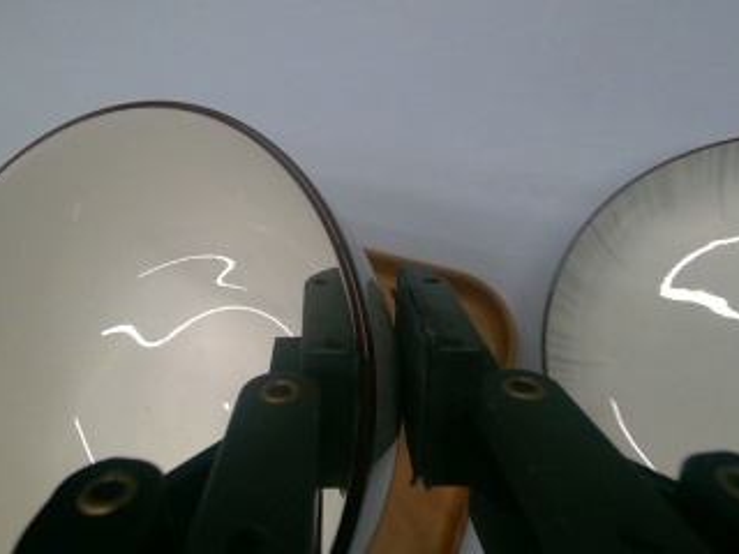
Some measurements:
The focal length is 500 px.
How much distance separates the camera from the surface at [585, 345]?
21.8cm.
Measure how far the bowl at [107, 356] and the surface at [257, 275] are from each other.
6.3cm.
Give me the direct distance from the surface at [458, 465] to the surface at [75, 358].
12.6cm.
